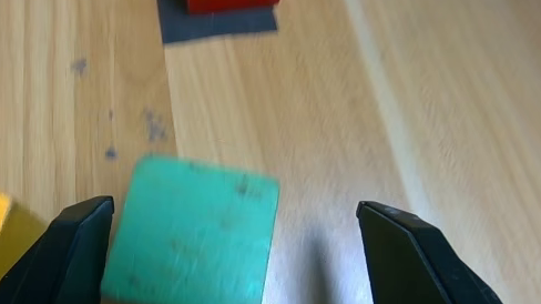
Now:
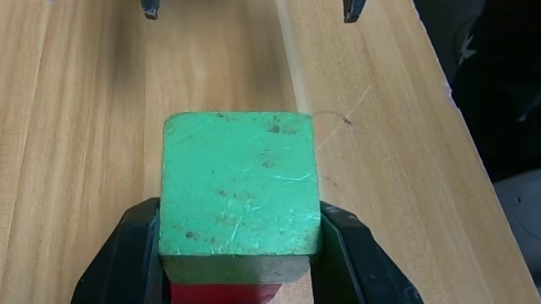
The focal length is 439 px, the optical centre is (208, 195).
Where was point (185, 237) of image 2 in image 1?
moved
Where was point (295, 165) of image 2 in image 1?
moved
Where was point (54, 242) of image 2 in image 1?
out of view
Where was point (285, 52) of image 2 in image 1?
out of view
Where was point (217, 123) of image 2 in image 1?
moved
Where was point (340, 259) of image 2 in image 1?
on the gripper
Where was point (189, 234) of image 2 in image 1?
moved
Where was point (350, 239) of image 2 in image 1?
on the gripper
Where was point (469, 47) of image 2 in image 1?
out of view
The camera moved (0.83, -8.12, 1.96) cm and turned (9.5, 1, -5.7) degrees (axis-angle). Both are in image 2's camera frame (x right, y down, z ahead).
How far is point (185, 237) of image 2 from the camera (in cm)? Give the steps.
In image 1: it moved, so can't triangulate
Depth ≈ 10.5 cm
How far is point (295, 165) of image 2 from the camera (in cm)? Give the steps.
In image 1: it moved, so can't triangulate
Depth ≈ 11.1 cm
